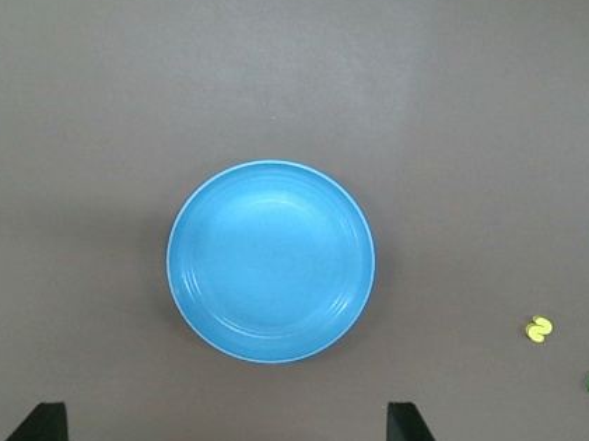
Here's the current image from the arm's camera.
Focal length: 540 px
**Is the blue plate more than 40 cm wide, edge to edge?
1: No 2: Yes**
1

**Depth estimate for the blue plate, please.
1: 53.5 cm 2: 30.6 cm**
1

